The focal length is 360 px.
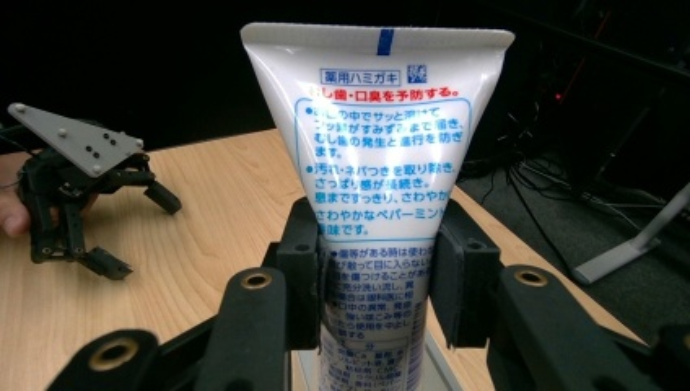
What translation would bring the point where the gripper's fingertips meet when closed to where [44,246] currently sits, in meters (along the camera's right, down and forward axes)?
(-0.256, 0.036, 0.177)

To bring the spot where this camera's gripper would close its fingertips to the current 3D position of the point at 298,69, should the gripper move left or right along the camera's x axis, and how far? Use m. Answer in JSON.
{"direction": "left", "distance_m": 0.019}

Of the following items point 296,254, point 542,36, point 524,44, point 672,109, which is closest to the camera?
point 296,254

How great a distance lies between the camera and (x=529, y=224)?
159.8cm

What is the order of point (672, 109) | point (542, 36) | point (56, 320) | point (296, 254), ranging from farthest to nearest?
point (672, 109)
point (542, 36)
point (56, 320)
point (296, 254)

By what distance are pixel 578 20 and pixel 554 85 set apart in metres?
0.30

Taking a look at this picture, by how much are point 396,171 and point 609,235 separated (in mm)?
1945

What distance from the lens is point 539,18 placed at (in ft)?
3.49

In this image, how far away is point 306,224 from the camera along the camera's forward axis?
0.08 meters

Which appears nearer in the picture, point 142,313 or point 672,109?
point 142,313

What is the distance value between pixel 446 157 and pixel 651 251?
1977mm

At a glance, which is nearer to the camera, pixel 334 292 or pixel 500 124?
pixel 334 292

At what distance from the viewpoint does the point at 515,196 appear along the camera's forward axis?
5.729ft

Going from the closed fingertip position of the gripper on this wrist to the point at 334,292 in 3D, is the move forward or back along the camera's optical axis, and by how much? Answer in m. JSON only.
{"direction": "back", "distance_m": 0.026}

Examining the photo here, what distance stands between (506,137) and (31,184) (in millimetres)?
1837

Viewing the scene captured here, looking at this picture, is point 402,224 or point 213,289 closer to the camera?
point 402,224

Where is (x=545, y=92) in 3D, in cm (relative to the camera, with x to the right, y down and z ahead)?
(101.9, -52.1, 177.8)

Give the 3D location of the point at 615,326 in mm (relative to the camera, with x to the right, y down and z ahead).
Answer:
(288, 140, 373)

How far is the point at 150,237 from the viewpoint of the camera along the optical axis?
388mm

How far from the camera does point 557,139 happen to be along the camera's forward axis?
194.7 centimetres

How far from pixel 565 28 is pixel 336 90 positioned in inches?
47.39

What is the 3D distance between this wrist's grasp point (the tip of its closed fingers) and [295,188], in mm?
375

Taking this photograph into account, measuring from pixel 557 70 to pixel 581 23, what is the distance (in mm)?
229

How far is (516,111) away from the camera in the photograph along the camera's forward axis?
1.71 metres

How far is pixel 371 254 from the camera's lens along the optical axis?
0.08m

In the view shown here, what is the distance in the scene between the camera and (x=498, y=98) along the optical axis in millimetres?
1582

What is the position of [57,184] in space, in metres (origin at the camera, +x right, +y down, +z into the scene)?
(-0.252, -0.009, 0.308)
